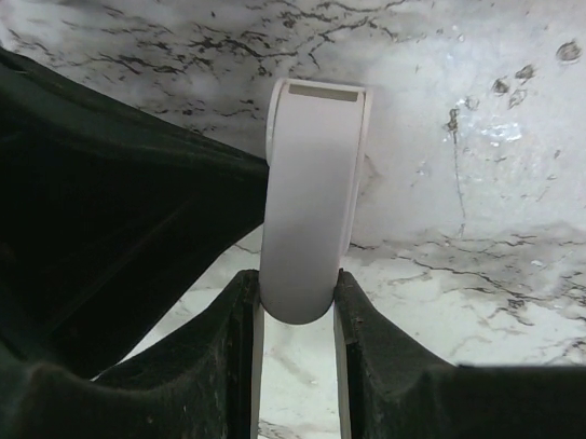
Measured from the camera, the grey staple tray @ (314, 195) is 0.122 meters away.
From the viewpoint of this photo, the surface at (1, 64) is 0.083 meters away.
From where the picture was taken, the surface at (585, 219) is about 0.145 meters away.
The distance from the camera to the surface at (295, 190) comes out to 0.123 meters.
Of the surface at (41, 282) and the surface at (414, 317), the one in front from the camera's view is the surface at (41, 282).
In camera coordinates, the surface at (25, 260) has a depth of 0.099 meters.
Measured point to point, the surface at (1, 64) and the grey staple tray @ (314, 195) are 0.072 meters apart.
